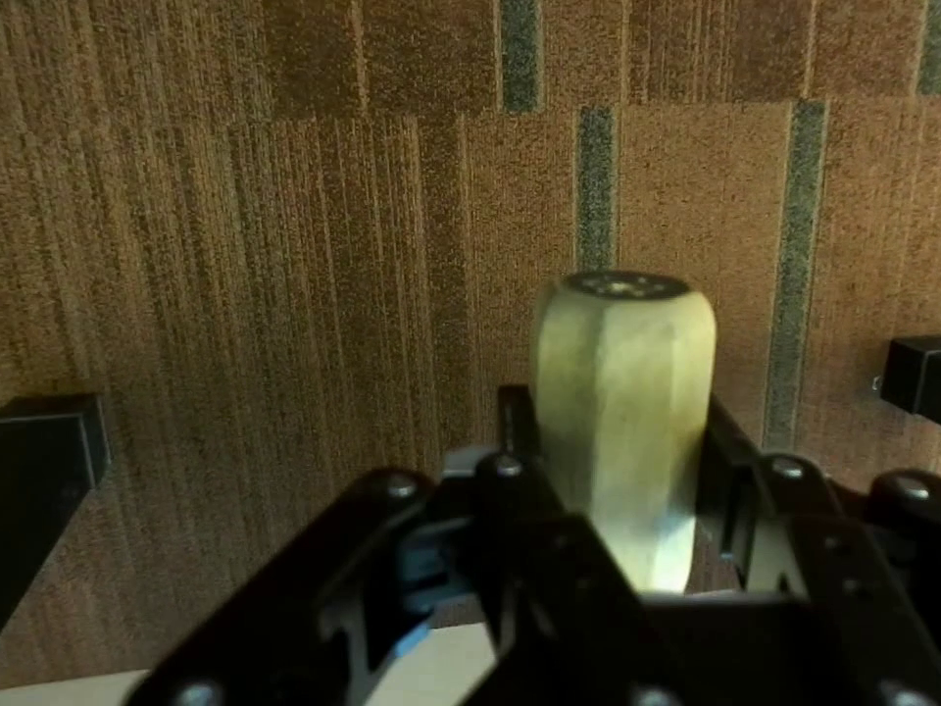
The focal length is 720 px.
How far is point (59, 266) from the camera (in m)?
0.87
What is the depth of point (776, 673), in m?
0.08
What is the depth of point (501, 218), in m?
0.97
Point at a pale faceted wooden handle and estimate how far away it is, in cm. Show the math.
Position in the image: (624, 322)
Opposite edges: (538, 420), (701, 438)
Apparent size = √((701 - 538)² + (438 - 420)²) = 164 px
Actual size ≈ 3.2 cm
Depth = focal length · actual size / apparent size = 720 · 3.2 / 164 = 14.0 cm
